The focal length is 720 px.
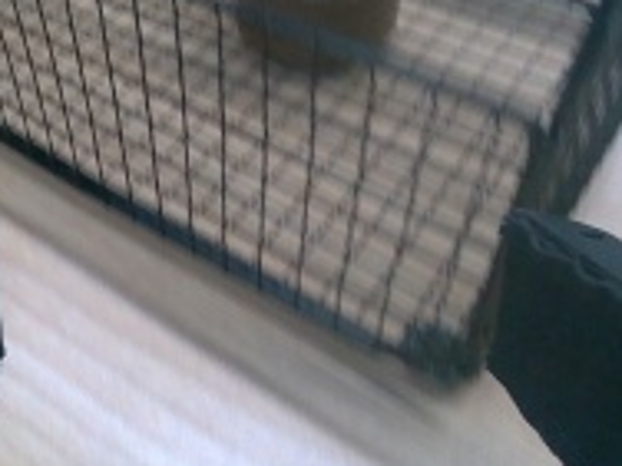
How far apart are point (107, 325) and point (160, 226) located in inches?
1.60

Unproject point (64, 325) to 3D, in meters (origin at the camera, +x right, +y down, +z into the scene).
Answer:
(-0.080, 0.030, 0.224)

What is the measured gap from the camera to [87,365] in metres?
0.216

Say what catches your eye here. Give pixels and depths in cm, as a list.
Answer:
- basket (147, 94): 29.3 cm

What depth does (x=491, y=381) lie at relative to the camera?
221mm

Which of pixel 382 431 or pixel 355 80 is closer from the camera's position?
pixel 382 431

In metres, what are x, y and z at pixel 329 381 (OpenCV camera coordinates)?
(0.004, 0.044, 0.218)

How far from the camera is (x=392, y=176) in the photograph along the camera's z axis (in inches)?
10.55

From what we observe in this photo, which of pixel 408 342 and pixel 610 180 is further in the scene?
pixel 610 180

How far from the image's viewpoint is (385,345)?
217 millimetres

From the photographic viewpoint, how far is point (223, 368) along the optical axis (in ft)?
0.716

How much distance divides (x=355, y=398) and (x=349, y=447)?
1.5cm

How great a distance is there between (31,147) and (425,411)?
0.172m

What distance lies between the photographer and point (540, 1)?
0.338m

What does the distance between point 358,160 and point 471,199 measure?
41 mm

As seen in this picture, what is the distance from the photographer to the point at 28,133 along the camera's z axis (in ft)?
0.896

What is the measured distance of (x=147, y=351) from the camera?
0.220 metres

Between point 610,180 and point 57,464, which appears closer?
point 57,464
